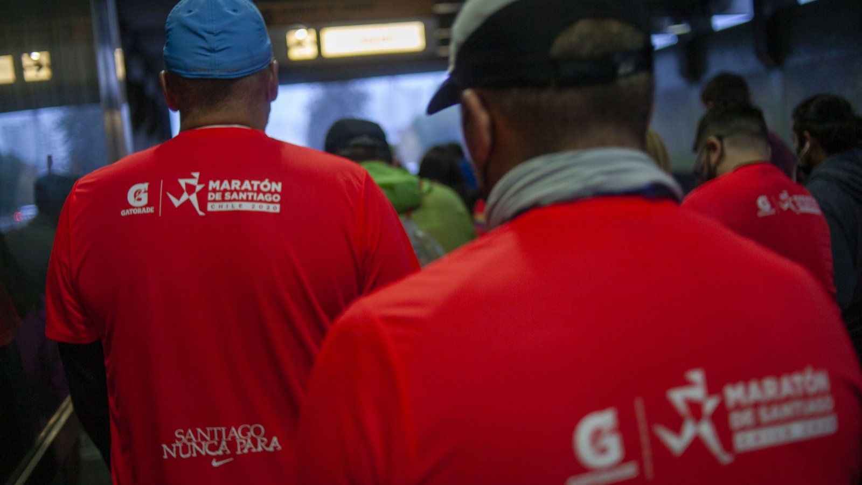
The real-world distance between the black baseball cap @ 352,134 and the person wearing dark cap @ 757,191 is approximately 1.26 m.
